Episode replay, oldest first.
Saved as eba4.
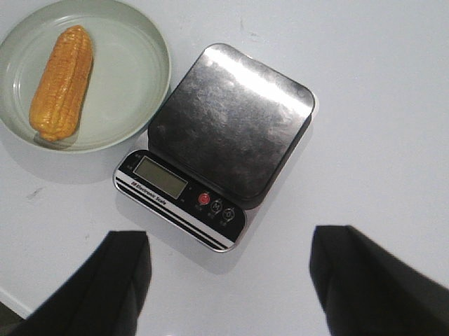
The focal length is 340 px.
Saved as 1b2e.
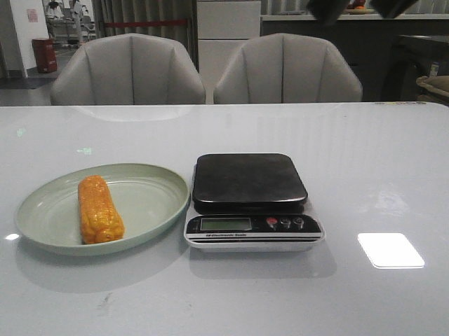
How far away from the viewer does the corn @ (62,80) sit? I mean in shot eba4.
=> 0.357 metres
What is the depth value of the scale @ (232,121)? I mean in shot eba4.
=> 0.355 metres
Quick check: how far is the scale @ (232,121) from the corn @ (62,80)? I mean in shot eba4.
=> 0.180 metres
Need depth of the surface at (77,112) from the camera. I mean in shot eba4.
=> 0.372 metres
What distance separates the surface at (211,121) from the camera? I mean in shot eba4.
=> 0.355 metres
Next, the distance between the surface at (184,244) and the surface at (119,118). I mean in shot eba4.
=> 0.158 metres
